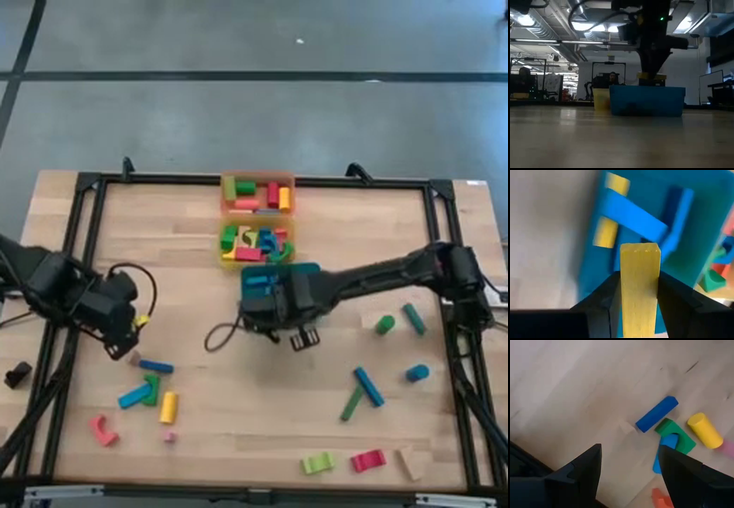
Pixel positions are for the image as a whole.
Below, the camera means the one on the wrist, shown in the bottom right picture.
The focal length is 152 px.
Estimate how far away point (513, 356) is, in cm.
21.7
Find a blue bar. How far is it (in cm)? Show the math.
Location: (657, 413)
Edges: (639, 428), (675, 397)
Span in the image = √((675 - 639)² + (428 - 397)²) = 48 px
Physical span ≈ 7.3 cm
Distance from the camera = focal length × physical span / span in the image = 152 × 7.3 / 48 = 23.1 cm
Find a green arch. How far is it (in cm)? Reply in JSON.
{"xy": [677, 437], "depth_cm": 24.7}
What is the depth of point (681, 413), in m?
0.265
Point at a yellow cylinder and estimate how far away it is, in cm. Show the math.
Location: (704, 430)
Edges: (693, 415), (717, 447)
Span in the image = √((717 - 693)² + (447 - 415)²) = 40 px
Physical span ≈ 6.7 cm
Distance from the camera = focal length × physical span / span in the image = 152 × 6.7 / 40 = 25.5 cm
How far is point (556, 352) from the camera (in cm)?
22.2
